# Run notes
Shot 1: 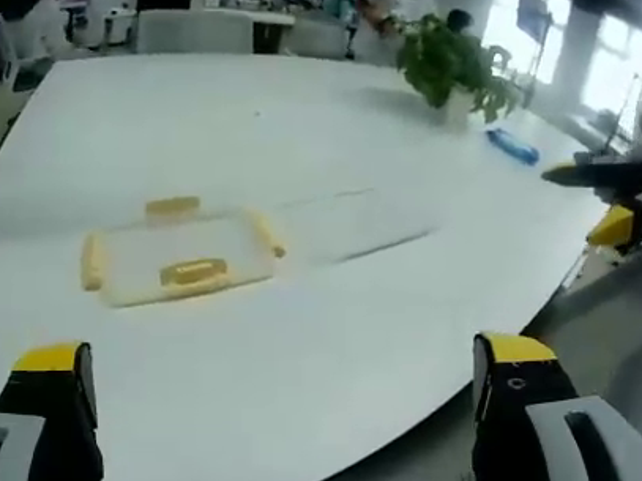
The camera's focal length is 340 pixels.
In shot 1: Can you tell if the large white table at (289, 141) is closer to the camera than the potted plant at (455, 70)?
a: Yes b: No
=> a
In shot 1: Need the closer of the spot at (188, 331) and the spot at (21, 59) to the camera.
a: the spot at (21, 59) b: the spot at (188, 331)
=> b
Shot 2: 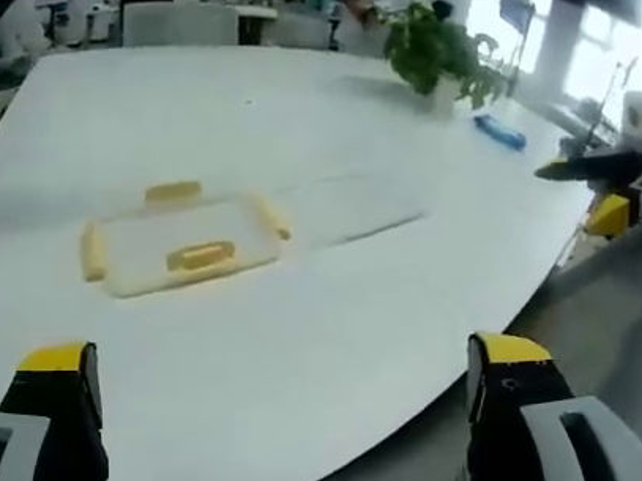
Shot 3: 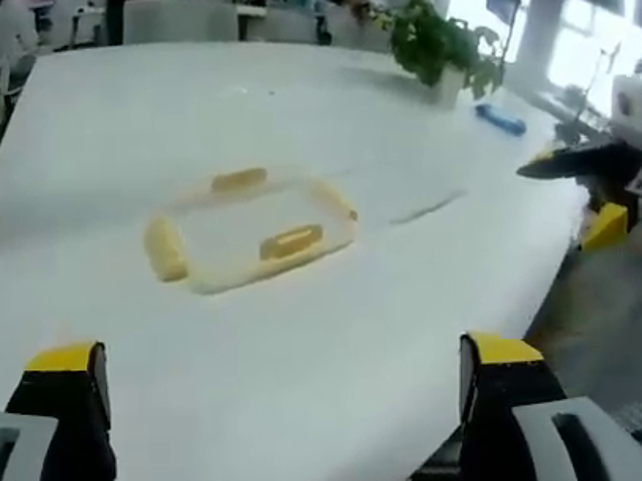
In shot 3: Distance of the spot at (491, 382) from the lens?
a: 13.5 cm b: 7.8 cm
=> b
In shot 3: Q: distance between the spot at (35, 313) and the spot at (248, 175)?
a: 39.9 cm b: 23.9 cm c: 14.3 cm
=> b
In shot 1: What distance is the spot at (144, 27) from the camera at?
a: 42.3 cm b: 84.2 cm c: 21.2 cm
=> b
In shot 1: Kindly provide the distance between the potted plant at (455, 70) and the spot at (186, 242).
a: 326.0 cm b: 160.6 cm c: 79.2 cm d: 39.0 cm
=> c
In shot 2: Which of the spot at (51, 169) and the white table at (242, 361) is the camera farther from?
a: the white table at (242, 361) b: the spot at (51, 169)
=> b
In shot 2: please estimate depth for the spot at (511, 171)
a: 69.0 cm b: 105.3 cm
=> a
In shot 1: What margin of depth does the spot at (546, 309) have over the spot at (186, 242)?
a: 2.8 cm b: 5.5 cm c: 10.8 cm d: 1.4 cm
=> b
